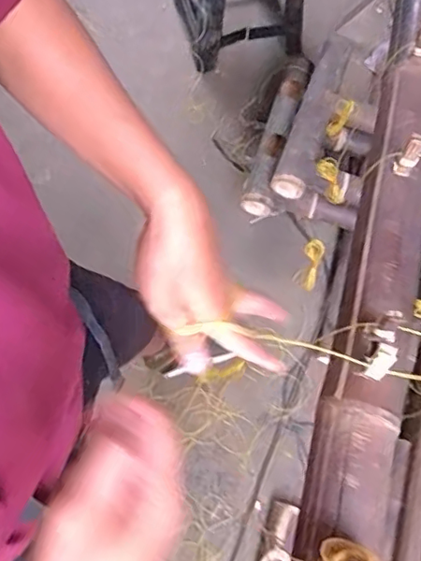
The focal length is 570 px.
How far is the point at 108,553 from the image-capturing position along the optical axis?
0.280 m

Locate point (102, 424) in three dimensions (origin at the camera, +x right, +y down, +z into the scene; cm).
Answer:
(-5.6, 7.5, 30.0)

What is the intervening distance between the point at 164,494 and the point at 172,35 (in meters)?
1.768

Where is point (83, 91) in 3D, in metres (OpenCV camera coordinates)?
(-0.087, -0.131, 0.383)

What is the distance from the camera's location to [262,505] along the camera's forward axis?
136.1 centimetres

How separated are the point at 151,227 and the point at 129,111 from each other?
84 mm

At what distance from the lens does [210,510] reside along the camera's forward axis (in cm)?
137.7

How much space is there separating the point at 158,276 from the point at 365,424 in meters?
0.233

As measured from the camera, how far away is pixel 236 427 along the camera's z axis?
4.785 ft

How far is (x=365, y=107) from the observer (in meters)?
1.520

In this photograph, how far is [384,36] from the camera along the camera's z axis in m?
1.882

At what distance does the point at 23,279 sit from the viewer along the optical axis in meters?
0.398

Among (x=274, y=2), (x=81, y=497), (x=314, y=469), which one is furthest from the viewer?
(x=274, y=2)

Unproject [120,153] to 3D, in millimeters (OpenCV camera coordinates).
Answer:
(-62, -87, 383)

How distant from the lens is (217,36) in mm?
1722

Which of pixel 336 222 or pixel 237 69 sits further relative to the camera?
pixel 237 69

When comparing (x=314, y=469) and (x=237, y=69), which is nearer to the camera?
(x=314, y=469)

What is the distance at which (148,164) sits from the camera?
0.378 metres

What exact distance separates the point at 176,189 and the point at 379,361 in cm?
22.3

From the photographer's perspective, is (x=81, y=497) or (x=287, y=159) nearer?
(x=81, y=497)

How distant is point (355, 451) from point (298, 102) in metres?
1.271

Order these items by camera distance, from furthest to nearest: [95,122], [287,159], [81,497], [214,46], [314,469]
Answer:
[214,46] > [287,159] > [314,469] > [95,122] > [81,497]

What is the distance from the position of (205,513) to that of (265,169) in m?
0.876
